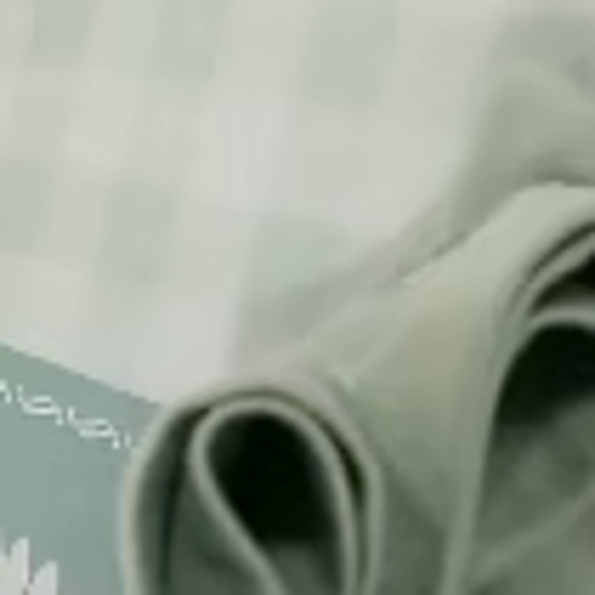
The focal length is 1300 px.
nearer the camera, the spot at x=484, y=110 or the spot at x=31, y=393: spot at x=484, y=110
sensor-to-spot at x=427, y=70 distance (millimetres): 457
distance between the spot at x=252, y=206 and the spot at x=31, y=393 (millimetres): 135
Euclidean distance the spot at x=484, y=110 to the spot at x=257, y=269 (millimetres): 104
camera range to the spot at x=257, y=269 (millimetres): 486
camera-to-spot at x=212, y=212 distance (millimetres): 505
